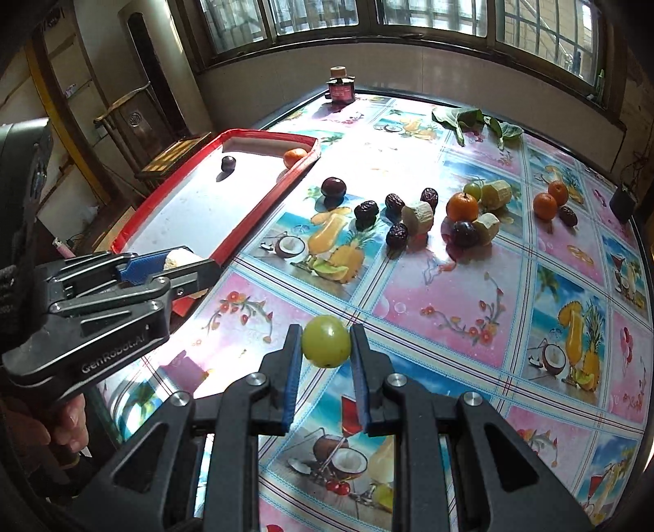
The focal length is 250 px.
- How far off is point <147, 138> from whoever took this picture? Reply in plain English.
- It's roughly 1.161 m from the lens.
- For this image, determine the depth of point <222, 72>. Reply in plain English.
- I'd estimate 1.244 m.
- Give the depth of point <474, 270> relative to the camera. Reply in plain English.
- Maybe 0.209 m.
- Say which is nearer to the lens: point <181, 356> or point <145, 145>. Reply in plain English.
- Point <181, 356> is closer.
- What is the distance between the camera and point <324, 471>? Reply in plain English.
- Looks like 0.135 m.
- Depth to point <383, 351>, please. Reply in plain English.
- 0.185 m or so.
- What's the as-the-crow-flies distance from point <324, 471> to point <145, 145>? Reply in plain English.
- Around 1.815 m.
